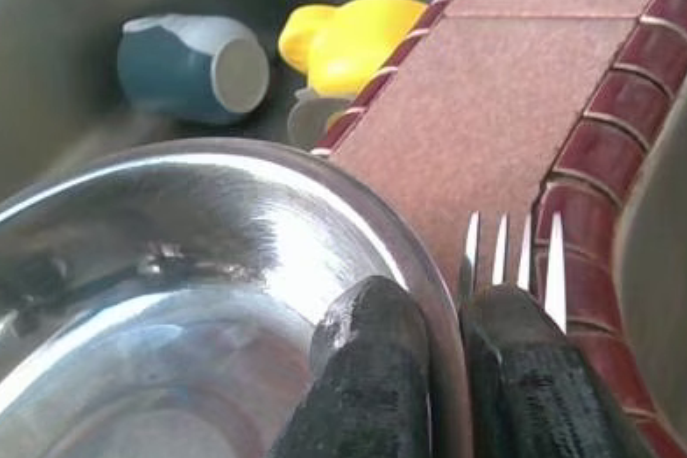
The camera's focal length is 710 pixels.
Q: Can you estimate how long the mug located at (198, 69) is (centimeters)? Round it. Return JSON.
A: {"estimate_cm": 11}
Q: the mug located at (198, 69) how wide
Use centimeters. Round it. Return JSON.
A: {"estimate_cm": 7}
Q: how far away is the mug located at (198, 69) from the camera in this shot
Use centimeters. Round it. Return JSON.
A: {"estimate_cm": 49}
